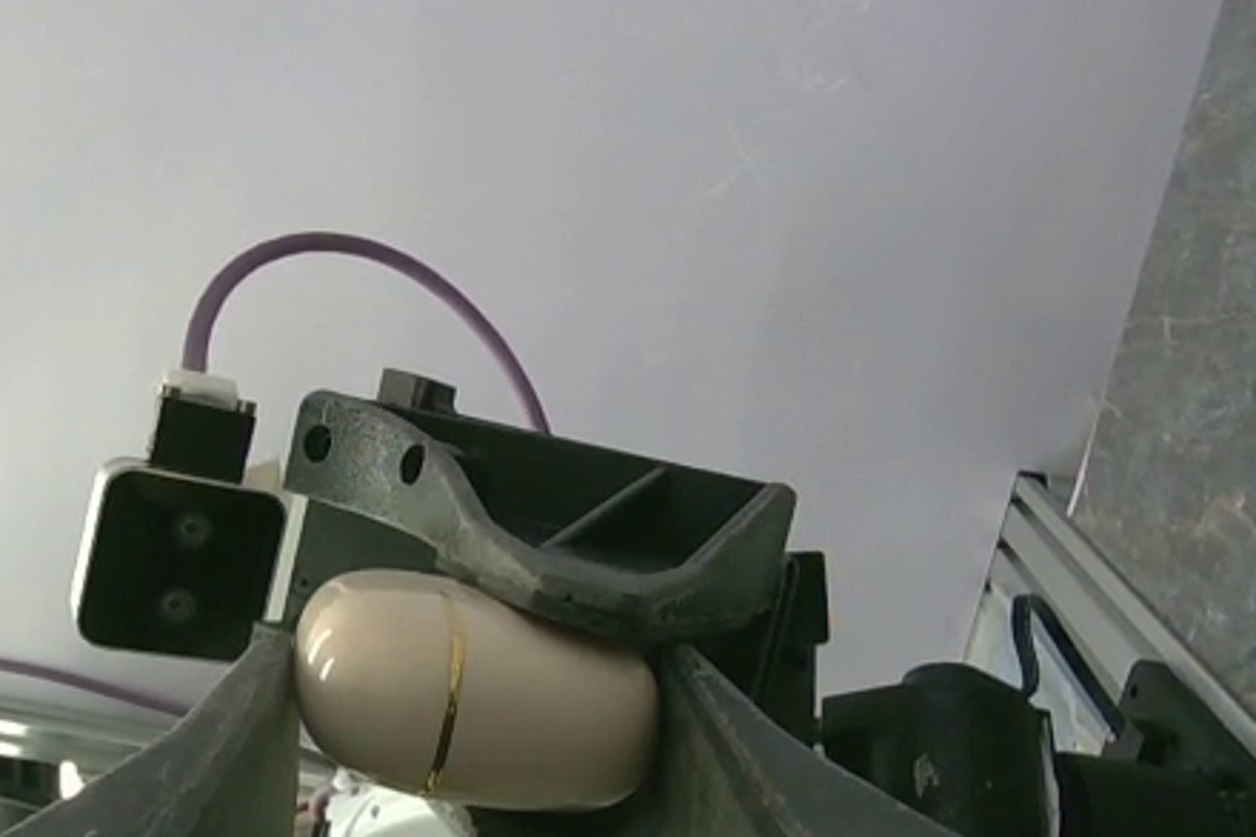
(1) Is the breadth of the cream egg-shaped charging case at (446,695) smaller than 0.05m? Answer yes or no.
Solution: yes
